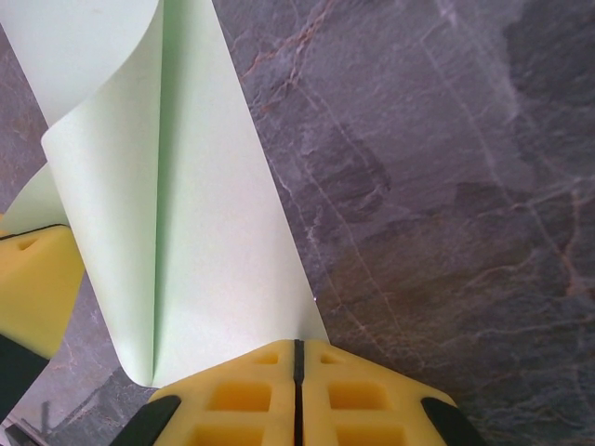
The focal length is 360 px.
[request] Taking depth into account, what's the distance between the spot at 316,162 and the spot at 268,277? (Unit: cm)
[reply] 3.4 centimeters
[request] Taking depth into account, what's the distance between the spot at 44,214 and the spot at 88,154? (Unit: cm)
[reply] 4.5 centimeters
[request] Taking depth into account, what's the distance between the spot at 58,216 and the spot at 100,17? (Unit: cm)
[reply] 6.5 centimeters
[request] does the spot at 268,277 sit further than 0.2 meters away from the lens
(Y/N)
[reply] N
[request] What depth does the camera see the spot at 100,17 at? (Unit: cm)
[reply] 10.0 centimeters
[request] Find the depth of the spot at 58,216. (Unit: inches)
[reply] 4.8 inches
